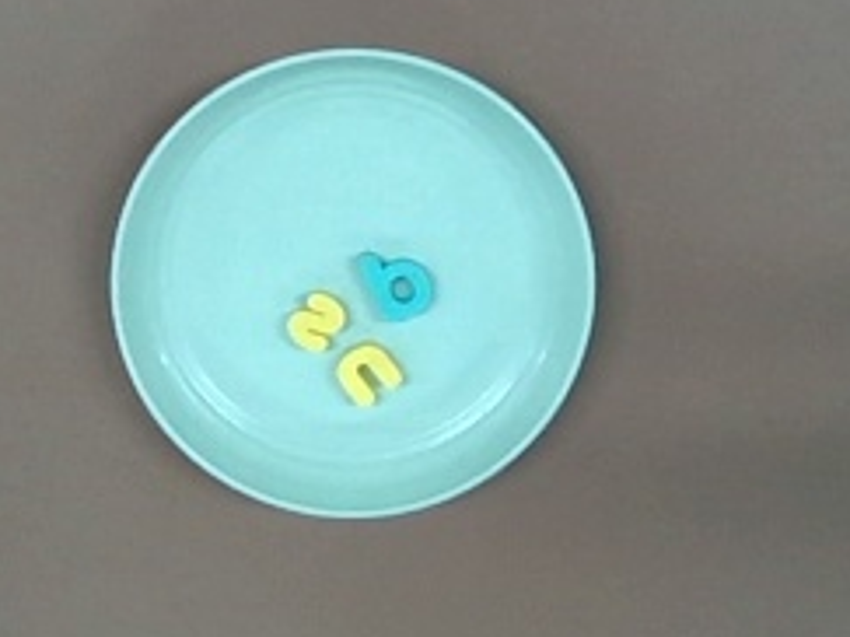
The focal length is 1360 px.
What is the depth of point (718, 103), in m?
0.567
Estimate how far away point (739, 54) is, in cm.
56.3
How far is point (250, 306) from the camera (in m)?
0.577
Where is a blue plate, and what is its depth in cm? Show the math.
Location: (351, 281)
Endpoints: (113, 283), (592, 283)
Size in pixels = 592 − 113 = 479 px
Actual size ≈ 19.8 cm
Distance from the camera = focal length × actual size / size in pixels = 1360 × 19.8 / 479 = 56.2 cm
